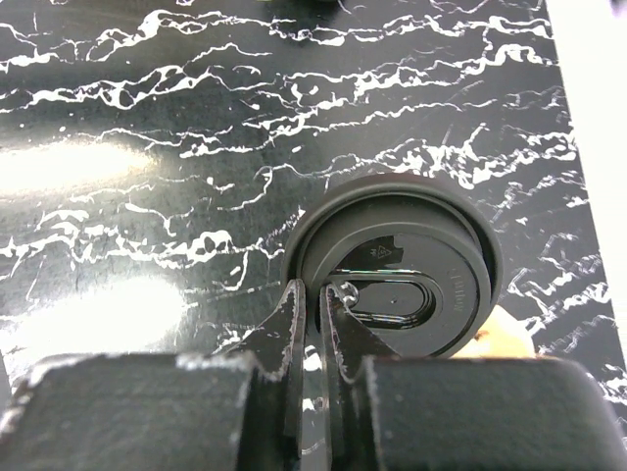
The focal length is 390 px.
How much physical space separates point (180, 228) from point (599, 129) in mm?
545

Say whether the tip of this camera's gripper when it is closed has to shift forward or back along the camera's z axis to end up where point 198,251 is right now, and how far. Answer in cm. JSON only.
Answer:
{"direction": "forward", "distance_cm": 21.8}

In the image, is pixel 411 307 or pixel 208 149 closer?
pixel 411 307

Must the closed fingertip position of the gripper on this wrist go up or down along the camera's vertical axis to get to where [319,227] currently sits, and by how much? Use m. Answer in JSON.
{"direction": "up", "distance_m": 0.024}

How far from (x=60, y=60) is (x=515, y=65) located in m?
0.529

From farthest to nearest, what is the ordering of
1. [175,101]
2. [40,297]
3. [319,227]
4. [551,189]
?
[551,189]
[175,101]
[40,297]
[319,227]

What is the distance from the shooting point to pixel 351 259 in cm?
13.7

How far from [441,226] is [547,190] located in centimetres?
47.2

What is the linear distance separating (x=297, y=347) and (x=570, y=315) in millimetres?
545

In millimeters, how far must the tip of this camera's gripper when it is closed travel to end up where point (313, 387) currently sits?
280

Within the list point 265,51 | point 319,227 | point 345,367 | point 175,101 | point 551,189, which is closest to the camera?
point 345,367

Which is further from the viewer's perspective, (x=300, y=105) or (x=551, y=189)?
(x=551, y=189)

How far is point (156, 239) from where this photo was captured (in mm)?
356

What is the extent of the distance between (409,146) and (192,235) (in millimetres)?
262

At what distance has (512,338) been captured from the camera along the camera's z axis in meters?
0.407

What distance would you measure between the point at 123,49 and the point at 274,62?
14.4 cm

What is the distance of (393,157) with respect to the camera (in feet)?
1.446

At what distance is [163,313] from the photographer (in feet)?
1.163

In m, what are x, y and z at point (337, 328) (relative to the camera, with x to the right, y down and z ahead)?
(0.005, 0.022, 0.096)

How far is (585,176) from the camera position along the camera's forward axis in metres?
0.538

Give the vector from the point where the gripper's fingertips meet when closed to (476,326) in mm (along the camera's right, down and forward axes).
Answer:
(64, 14, 0)

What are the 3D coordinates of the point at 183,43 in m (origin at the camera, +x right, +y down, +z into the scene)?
(-0.131, -0.192, 0.373)

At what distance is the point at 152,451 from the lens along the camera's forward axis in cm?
2.9

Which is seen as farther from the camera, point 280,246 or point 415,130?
point 415,130

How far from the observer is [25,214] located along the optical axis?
32.4 centimetres

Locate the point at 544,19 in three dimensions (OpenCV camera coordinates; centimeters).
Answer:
(31.7, -30.8, 53.0)

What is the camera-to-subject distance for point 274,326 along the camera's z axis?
97 mm
